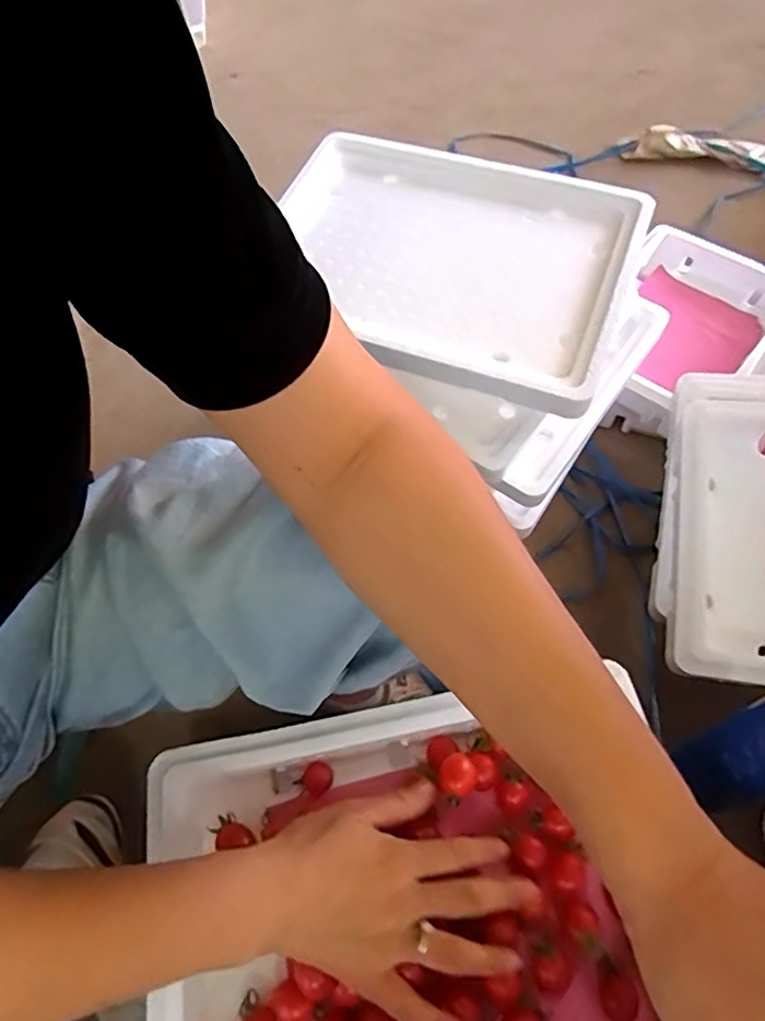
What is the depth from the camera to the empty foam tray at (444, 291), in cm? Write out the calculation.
Opposite edges: (279, 207), (621, 306)
Real size across the view ≈ 34.4 cm
Apparent size = √((621 - 279)² + (306 - 207)²) = 356 px
Focal length ≈ 610 px
Distance = focal length × real size / apparent size = 610 × 34.4 / 356 = 58.9 cm
